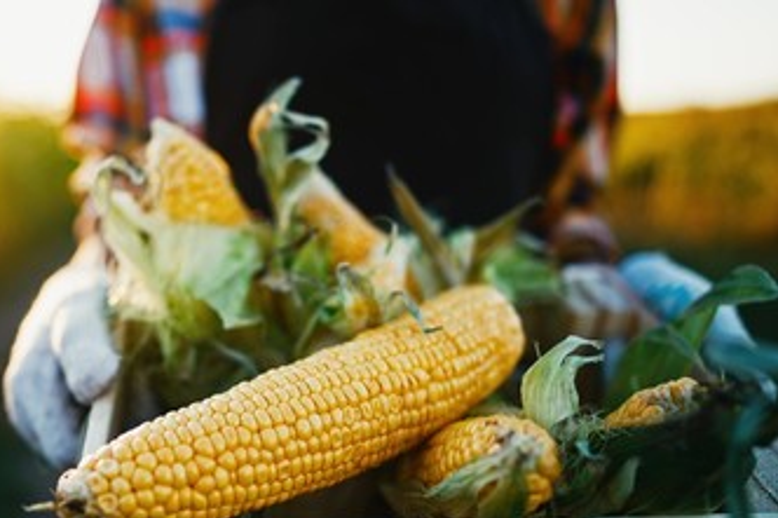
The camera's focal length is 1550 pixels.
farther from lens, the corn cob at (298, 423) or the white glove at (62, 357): white glove
